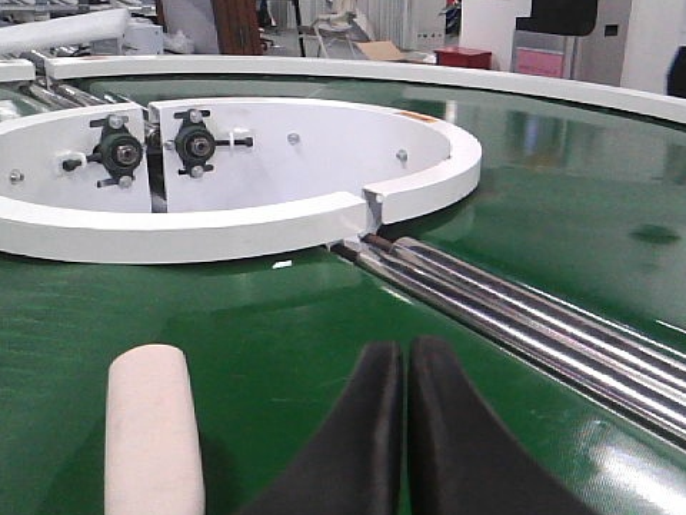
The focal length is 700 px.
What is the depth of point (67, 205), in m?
0.955
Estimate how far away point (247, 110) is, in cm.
111.5
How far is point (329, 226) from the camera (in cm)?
64.7
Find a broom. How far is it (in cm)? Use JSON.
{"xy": [153, 452], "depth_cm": 29.5}
